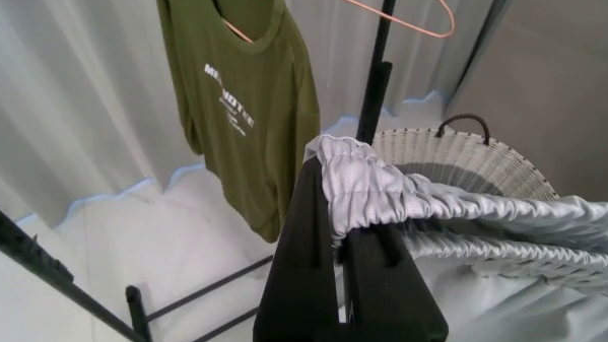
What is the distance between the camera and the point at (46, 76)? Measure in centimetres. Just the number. 94.0
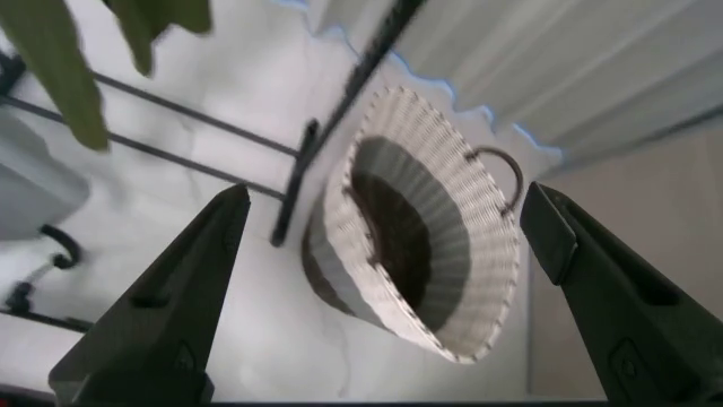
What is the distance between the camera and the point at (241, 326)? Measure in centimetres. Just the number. 90.7
